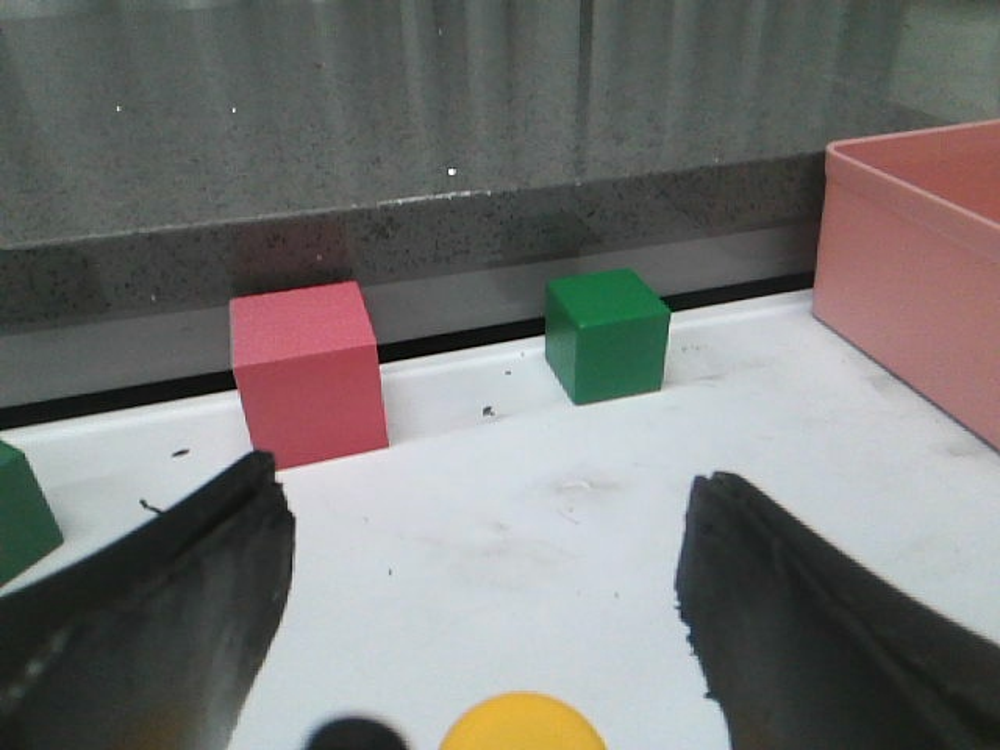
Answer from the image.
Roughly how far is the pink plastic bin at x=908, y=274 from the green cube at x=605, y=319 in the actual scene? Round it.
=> Just about 15 cm.
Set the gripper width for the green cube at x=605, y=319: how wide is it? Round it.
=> Looks like 7 cm.
